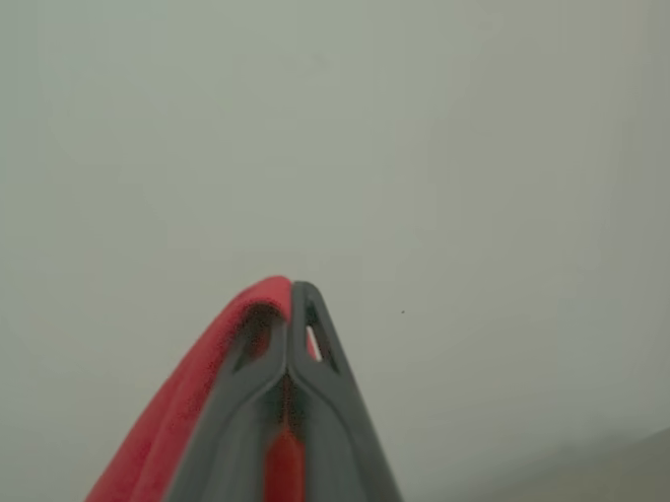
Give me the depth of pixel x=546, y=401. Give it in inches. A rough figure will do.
28
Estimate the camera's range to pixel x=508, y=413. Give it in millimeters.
668
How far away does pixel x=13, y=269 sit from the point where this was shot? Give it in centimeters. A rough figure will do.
40
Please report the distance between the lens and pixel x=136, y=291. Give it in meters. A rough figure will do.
0.45
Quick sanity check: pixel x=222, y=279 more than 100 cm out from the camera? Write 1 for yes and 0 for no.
0
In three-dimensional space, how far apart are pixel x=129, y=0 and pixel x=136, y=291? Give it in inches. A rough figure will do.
10
